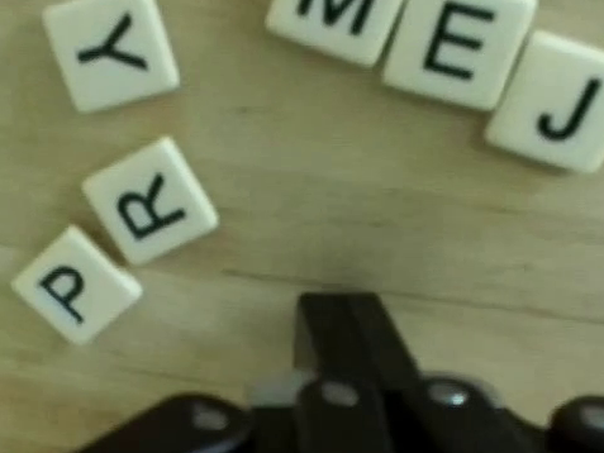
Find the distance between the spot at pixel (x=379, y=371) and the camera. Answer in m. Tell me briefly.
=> The spot at pixel (x=379, y=371) has a depth from the camera of 0.140 metres.
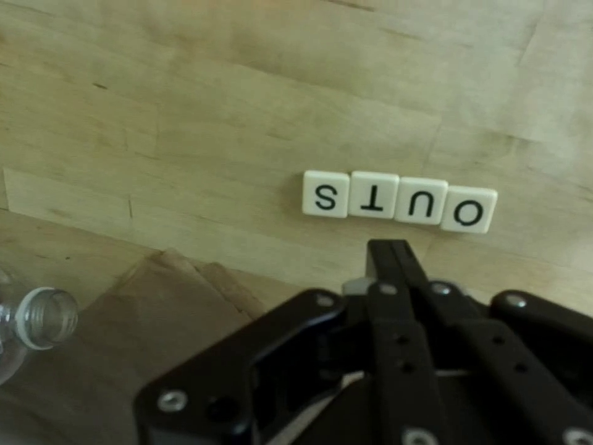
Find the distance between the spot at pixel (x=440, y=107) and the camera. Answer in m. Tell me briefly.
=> The spot at pixel (x=440, y=107) has a depth from the camera of 0.162 metres.
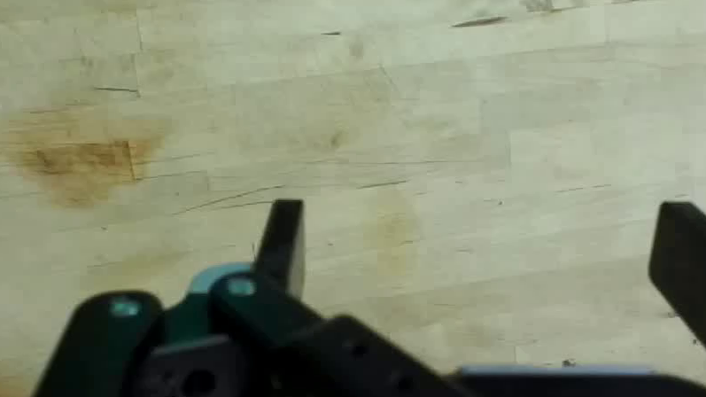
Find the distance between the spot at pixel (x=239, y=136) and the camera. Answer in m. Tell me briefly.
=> The spot at pixel (x=239, y=136) has a depth from the camera of 0.369 metres.
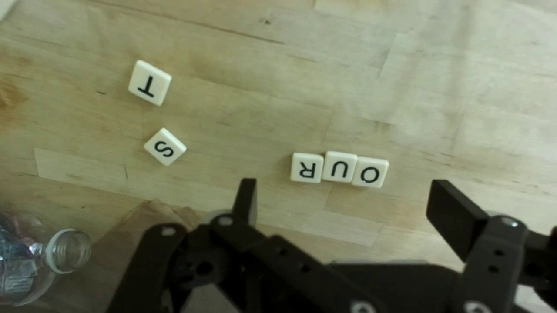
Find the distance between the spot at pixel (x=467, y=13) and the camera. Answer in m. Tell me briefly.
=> The spot at pixel (x=467, y=13) has a depth from the camera of 0.147 metres.
